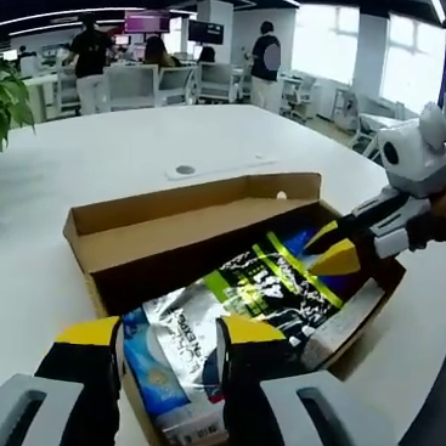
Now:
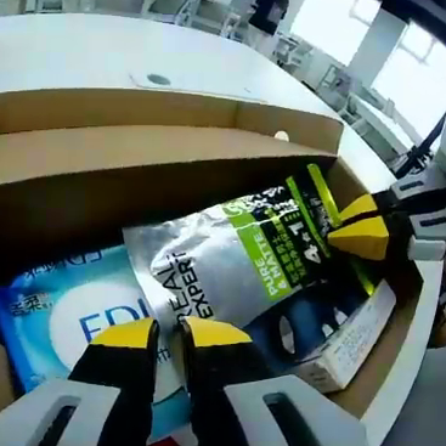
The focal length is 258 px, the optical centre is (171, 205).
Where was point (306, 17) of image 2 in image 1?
[301, 50]
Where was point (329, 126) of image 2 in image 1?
[312, 180]
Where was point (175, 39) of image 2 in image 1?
[191, 122]
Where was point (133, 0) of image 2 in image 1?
[143, 82]
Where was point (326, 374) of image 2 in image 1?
[318, 344]
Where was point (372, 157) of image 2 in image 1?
[382, 175]
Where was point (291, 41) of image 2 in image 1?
[294, 80]
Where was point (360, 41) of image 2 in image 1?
[355, 55]
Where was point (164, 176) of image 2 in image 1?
[200, 248]
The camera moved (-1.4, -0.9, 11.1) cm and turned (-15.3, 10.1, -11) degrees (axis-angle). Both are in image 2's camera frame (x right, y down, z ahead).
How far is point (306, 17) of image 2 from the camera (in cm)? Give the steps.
Match in image 1: (301, 50)
Lens distortion: too large to triangulate
Depth by eye ≈ 377.1 cm
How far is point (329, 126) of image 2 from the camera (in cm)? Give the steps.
Match in image 1: (312, 180)
Lens distortion: too large to triangulate
Depth by eye ≈ 21.9 cm
